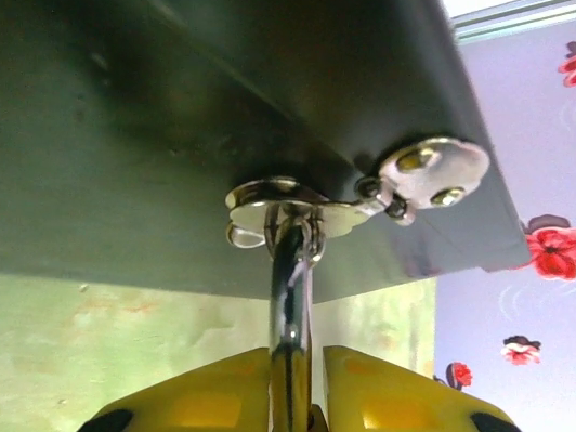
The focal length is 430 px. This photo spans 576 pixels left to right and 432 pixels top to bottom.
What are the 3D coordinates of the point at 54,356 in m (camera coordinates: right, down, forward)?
(-0.073, 0.044, 0.133)

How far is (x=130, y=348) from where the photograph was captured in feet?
0.515

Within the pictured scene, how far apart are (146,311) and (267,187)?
0.385ft

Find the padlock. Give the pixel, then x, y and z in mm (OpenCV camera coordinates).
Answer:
[289,296], at (0, 12, 62)

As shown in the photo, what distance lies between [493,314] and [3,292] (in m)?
0.594

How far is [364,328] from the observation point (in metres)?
0.345

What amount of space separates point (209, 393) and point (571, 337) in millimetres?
599

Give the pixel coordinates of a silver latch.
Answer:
(424, 171)

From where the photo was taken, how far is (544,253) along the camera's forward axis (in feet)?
1.853

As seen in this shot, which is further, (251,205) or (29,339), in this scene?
(29,339)

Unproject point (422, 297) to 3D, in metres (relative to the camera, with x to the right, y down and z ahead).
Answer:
(0.158, 0.095, 0.498)

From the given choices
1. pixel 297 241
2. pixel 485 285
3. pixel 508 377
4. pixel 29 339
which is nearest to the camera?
pixel 297 241

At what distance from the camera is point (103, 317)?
0.485ft

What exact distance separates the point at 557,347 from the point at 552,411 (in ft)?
0.256

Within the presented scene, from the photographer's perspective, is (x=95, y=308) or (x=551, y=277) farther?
(x=551, y=277)

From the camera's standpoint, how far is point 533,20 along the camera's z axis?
631mm

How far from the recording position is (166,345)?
171 mm

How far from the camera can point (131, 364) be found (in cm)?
15.7

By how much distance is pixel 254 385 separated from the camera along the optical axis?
7.3 centimetres
